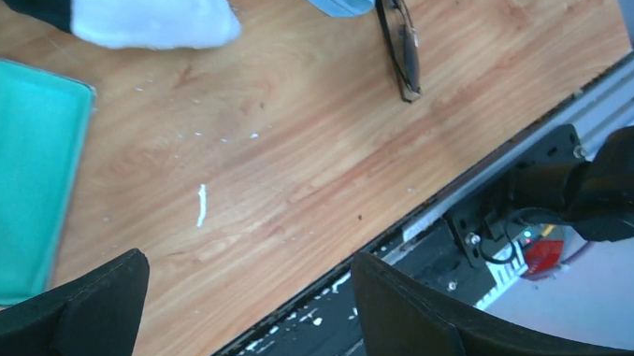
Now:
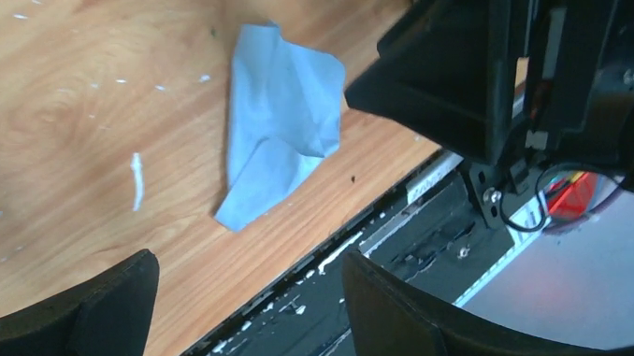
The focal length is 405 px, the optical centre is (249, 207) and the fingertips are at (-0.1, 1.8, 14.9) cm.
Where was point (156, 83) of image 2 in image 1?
[221, 137]
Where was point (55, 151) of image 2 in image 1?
[149, 178]
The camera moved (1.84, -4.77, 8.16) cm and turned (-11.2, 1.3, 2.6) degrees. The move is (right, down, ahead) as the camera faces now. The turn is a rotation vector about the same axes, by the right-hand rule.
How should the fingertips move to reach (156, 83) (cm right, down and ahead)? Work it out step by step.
Match in image 1: (221, 137)
Lens distortion: small
Without the rotation = (221, 137) rotated by (11.2, -1.3, -2.6) degrees = (205, 53)
Shift in x = 205 - 156 = 49 px
Pixels from centre = 205 - 249 = -44 px
Depth = (focal length * move right - pixels from centre * move ahead) / shift = (405 * 1.84 - (-44) * 8.16) / 49 = (745.2 - (-359.04)) / 49 = 1104.24 / 49 = 22.5 cm
Right of the camera = (x - centre x) * depth / focal length = (156 - 249) * 22.5 / 405 = -5.2 cm
Down from the camera = (y - centre y) * depth / focal length = (83 - 207) * 22.5 / 405 = -6.9 cm
From the fingertips = (right, down, depth) - fingertips = (-5.2, -6.9, 22.5) - (-0.1, 1.8, 14.9) = (-5.1, -8.7, 7.6) cm
Between the fingers? no
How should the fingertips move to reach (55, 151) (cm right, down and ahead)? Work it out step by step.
Match in image 1: (149, 178)
Lens distortion: small
Without the rotation = (149, 178) rotated by (11.2, -1.3, -2.6) degrees = (133, 101)
Shift in x = 133 - 55 = 78 px
Pixels from centre = 133 - 249 = -116 px
Depth = (focal length * move right - pixels from centre * move ahead) / shift = (405 * 1.84 - (-116) * 8.16) / 78 = (745.2 - (-946.56)) / 78 = 1691.76 / 78 = 21.7 cm
Right of the camera = (x - centre x) * depth / focal length = (55 - 249) * 21.7 / 405 = -10.4 cm
Down from the camera = (y - centre y) * depth / focal length = (151 - 207) * 21.7 / 405 = -3.0 cm
From the fingertips = (right, down, depth) - fingertips = (-10.4, -3.0, 21.7) - (-0.1, 1.8, 14.9) = (-10.3, -4.8, 6.8) cm
Between the fingers? no
